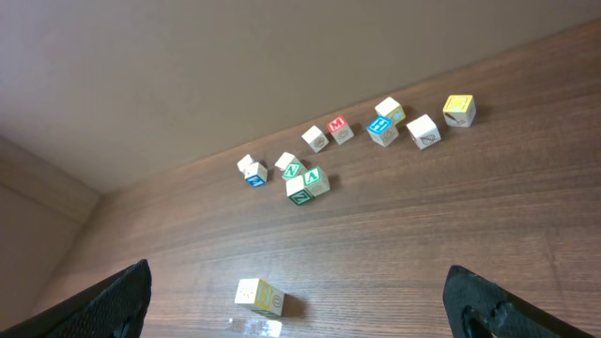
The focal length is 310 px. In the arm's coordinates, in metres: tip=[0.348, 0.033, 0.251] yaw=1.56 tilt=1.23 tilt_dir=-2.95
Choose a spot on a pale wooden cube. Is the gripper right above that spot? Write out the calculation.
Pale wooden cube: at (424, 132)
Spot straight below the gripper: below the image
Gap right in the image ≈ 0.060 m
Gap up in the image ≈ 0.274 m
Image right, in the arm's axes = (cos(yaw), sin(yaw)) = (cos(1.56), sin(1.56)) = (0.011, 1.000)
Image up, in the arm's axes = (-sin(yaw), cos(yaw)) = (-1.000, 0.011)
Move = gap right * image right + gap up * image up = 0.060 * (0.011, 1.000) + 0.274 * (-1.000, 0.011) = (-0.273, 0.063) m
Goal = tip + move = (0.348, 0.033) + (-0.273, 0.063) = (0.075, 0.096) m
Distance to move = sqrt((-0.273)^2 + 0.063^2) = 0.280 m
Lined up (within 0.02 m)? 0.280 >= 0.02, so no
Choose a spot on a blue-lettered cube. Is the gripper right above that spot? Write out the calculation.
Blue-lettered cube: at (382, 130)
Spot straight below the gripper: below the image
Gap right in the image ≈ 0.008 m
Gap up in the image ≈ 0.306 m
Image right, in the arm's axes = (cos(yaw), sin(yaw)) = (cos(1.56), sin(1.56)) = (0.011, 1.000)
Image up, in the arm's axes = (-sin(yaw), cos(yaw)) = (-1.000, 0.011)
Move = gap right * image right + gap up * image up = 0.008 * (0.011, 1.000) + 0.306 * (-1.000, 0.011) = (-0.306, 0.011) m
Goal = tip + move = (0.348, 0.033) + (-0.306, 0.011) = (0.042, 0.044) m
Distance to move = sqrt((-0.306)^2 + 0.011^2) = 0.306 m
Lined up (within 0.02 m)? 0.306 >= 0.02, so no
